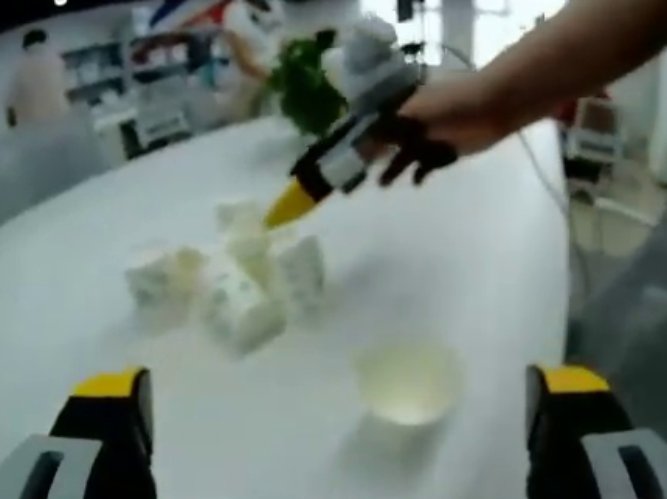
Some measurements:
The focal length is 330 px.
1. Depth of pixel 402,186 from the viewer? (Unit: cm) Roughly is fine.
Roughly 64 centimeters.
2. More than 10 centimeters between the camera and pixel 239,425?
Yes.
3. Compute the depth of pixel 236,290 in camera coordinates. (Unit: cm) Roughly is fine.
Roughly 30 centimeters.
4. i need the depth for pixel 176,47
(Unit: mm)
Roughly 4136 millimeters.
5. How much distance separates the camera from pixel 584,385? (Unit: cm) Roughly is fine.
Roughly 8 centimeters.
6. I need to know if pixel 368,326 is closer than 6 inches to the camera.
No.
